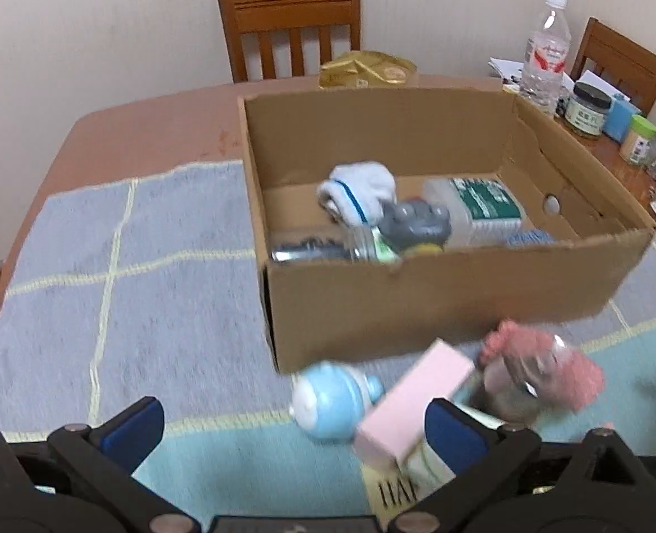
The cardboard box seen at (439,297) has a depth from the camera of 0.234 m.
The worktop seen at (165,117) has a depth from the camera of 0.554 m.
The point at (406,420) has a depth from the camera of 0.215 m.
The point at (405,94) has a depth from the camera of 0.368 m.
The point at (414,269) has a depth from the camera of 0.210 m.
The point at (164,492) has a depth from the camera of 0.209 m.
